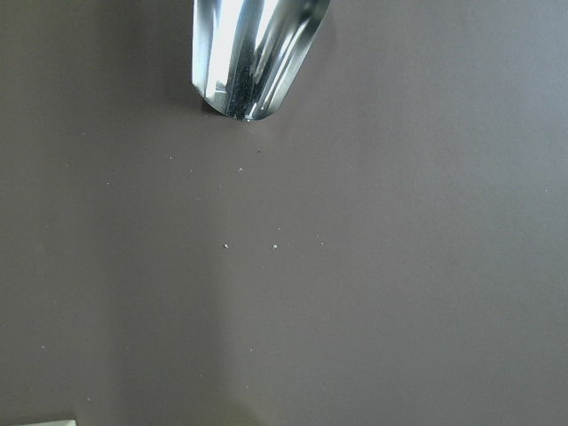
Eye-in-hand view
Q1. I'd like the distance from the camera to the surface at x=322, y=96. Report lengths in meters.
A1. about 0.327 m

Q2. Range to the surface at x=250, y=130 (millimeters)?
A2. about 328 mm

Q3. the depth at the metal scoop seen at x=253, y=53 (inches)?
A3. about 12.1 in

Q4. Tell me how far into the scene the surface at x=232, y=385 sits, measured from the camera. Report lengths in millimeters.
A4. about 339 mm

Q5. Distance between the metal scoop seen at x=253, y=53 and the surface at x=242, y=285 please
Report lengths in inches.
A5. about 7.1 in

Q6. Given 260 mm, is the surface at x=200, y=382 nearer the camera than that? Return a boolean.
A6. false

